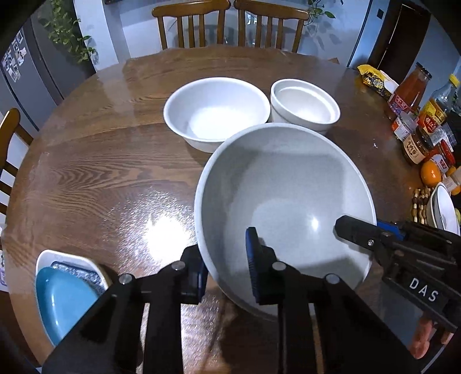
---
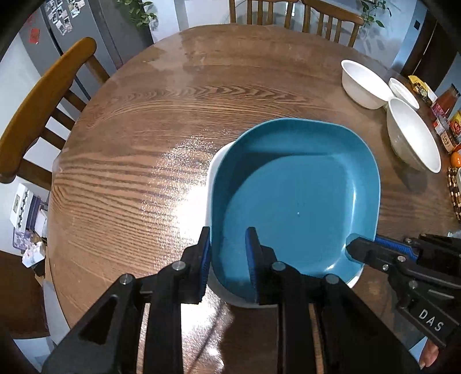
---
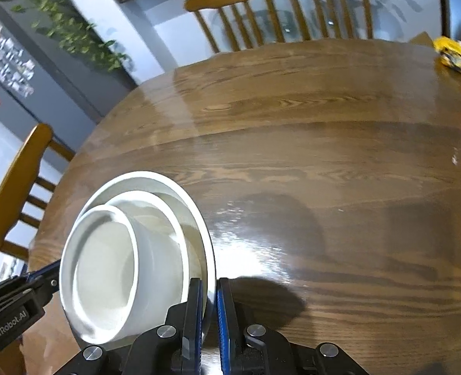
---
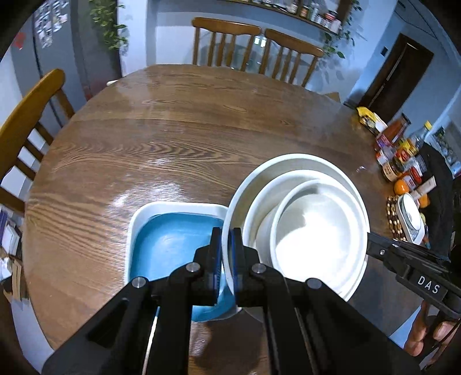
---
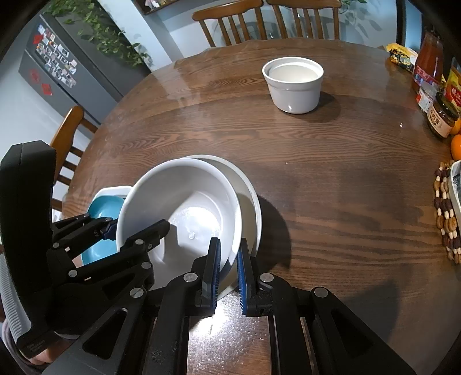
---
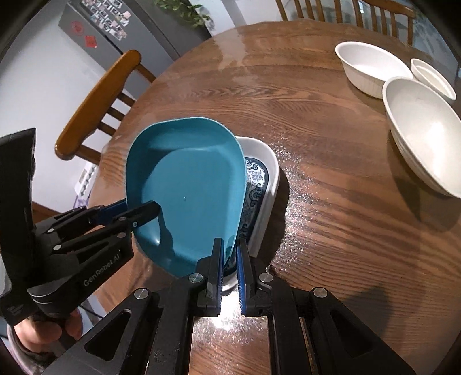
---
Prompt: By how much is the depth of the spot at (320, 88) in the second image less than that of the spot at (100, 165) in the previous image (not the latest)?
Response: 117 mm

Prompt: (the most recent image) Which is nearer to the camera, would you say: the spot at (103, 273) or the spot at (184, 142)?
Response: The spot at (103, 273)

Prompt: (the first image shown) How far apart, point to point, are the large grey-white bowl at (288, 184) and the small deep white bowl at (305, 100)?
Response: Roughly 123 mm

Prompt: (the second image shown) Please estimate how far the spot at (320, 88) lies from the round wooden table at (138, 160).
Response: Roughly 305 mm

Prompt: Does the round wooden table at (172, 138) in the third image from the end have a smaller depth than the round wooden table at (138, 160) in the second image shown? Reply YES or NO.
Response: NO

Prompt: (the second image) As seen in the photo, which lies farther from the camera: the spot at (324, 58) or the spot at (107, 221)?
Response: The spot at (324, 58)

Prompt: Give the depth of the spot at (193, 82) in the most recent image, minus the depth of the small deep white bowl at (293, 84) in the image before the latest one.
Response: 140 mm

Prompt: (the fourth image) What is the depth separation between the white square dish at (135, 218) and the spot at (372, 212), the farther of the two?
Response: Roughly 122 mm

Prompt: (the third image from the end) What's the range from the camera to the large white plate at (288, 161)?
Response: Roughly 134 mm

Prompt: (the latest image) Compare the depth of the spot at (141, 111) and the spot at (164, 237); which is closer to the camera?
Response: The spot at (164, 237)

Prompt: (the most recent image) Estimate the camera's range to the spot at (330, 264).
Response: Roughly 124 mm

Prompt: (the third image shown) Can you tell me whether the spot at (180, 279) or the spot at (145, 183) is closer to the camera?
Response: The spot at (180, 279)

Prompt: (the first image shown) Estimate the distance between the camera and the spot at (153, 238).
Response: Roughly 159 mm

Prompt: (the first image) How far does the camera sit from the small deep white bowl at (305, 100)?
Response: Roughly 194 mm

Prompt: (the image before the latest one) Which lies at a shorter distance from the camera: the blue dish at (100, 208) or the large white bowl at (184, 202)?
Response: The large white bowl

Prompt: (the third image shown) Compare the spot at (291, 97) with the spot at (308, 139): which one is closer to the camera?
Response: The spot at (308, 139)

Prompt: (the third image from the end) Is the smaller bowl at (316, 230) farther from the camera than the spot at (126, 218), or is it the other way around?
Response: The spot at (126, 218)

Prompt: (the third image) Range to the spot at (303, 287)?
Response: Roughly 207 mm

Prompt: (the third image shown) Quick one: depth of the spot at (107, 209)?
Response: Roughly 128 mm

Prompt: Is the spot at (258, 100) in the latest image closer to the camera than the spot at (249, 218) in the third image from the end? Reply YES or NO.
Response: NO

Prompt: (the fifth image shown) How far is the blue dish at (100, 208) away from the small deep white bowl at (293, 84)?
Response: Roughly 348 mm

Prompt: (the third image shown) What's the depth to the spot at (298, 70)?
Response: Roughly 419 mm

